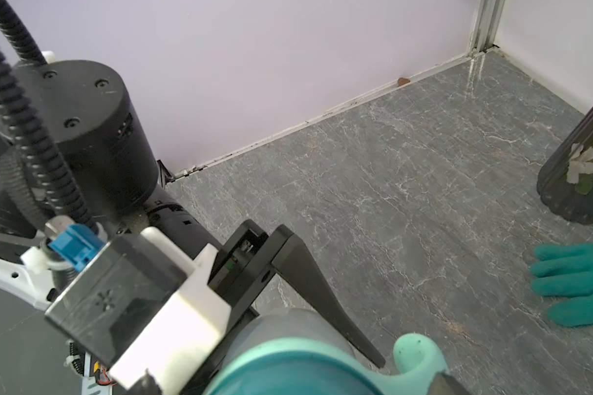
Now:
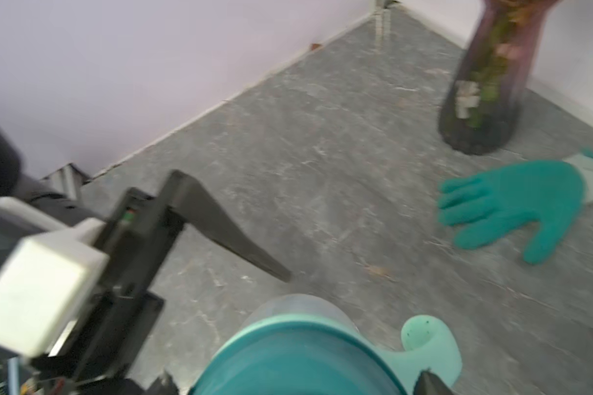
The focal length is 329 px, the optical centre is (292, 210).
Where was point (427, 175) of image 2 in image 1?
[519, 235]
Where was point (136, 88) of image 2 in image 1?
[230, 101]
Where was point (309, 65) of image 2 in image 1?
[397, 99]
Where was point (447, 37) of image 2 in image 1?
[552, 91]
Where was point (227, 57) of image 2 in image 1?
[318, 82]
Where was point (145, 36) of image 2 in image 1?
[248, 55]
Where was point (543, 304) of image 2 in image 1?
out of view
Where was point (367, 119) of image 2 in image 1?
[456, 165]
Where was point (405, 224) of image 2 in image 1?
[491, 284]
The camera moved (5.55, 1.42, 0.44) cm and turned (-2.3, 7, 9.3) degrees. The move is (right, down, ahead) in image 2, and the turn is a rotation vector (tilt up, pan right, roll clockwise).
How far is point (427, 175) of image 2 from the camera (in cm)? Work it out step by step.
Same point in image 1: (519, 235)
Lens distortion: small
With the camera's turn undone = (519, 235) rotated by (2.3, -7, -9.3) degrees = (464, 189)
Shift in x = 464 - 427 = 37 px
Pixels from centre = 464 - 292 = 172 px
Depth = (focal length * move right - pixels from centre * move ahead) / shift = (329 * 5.55 - 172 * 0.44) / 37 = (1825.95 - 75.68) / 37 = 1750.27 / 37 = 47.3 cm
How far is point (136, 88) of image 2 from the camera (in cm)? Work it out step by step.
Same point in image 1: (230, 101)
Lens distortion: small, but non-square pixels can throw off triangulation
Depth: about 57.6 cm
